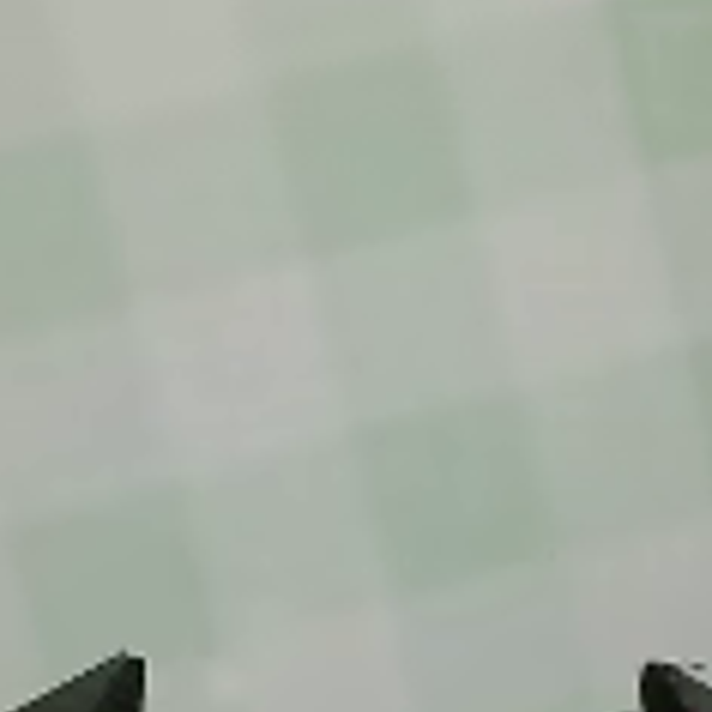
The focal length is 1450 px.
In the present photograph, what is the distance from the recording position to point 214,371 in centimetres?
32.1

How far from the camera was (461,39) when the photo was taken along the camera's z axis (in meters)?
0.328

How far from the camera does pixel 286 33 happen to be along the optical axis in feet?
1.068

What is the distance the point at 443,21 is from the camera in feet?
1.076

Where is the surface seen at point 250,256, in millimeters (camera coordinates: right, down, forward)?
(-23, -22, 323)

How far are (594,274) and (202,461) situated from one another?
9.7 centimetres

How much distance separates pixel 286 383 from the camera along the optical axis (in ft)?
1.056

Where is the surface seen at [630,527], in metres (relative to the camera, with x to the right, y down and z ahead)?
(0.062, 0.039, 0.325)

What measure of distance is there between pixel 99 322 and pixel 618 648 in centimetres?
13.7

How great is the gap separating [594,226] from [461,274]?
0.032 meters

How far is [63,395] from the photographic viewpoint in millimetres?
319

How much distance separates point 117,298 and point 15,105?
0.047m

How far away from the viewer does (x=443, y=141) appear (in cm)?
32.6

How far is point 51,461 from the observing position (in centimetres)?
31.8

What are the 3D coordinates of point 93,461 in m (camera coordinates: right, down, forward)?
(-0.057, 0.023, 0.319)

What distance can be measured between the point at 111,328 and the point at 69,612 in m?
0.063

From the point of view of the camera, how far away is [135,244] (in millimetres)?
321

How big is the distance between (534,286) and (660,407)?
40 millimetres
